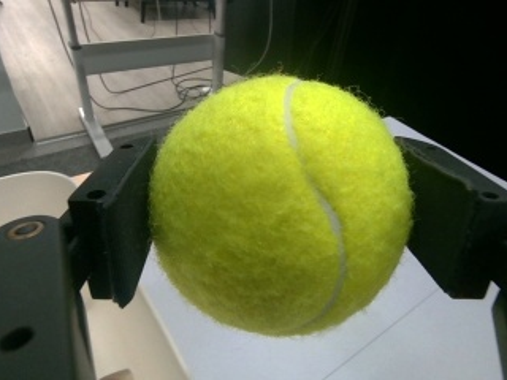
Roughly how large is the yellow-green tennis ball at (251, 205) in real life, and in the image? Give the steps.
Physical size ≈ 6.9 cm
Edges: (151, 205), (411, 205)
Apparent size = 411 - 151 = 260 px
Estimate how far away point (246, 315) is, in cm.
8.5
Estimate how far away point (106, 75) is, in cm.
232.7
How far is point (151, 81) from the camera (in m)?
2.352
